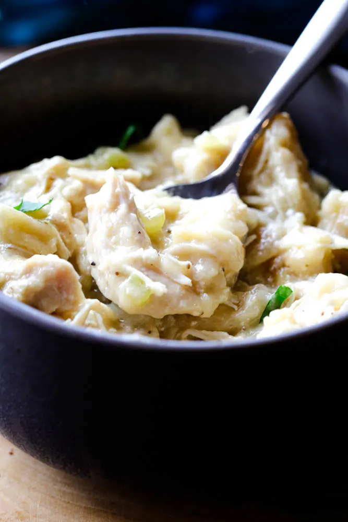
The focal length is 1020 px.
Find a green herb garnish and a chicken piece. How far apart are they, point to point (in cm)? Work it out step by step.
Green herb garnish: at (276, 300), depth ≈ 33.0 cm
Chicken piece: at (164, 252), depth ≈ 33.3 cm
Difference in the image plane ≈ 4.0 cm
Depth difference = 33.3 − 33.0 = 0.3 cm
Total distance = √(difference in the image plane² + depth difference²) = √(4.0² + 0.3²) = 4.0 cm
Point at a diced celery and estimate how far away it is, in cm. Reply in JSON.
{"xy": [109, 158], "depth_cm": 39.1}
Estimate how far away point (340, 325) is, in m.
0.271
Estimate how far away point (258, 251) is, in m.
0.353
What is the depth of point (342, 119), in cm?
39.1
